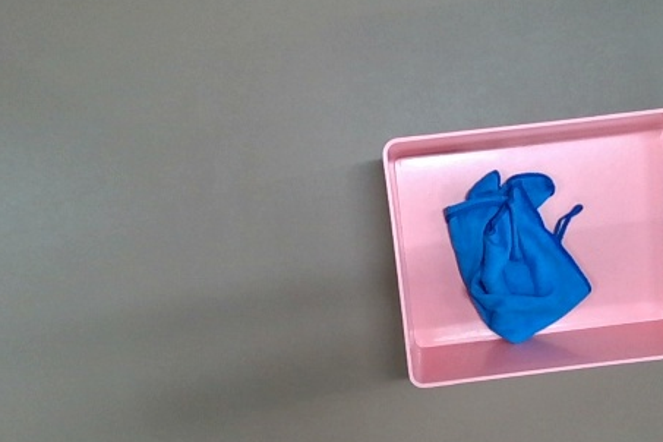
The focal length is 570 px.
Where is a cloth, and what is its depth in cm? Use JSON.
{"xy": [524, 281], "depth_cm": 62.0}
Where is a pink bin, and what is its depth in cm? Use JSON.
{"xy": [647, 171], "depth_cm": 62.3}
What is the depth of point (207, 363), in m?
0.65
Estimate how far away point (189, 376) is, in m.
0.66
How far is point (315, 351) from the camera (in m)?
0.65
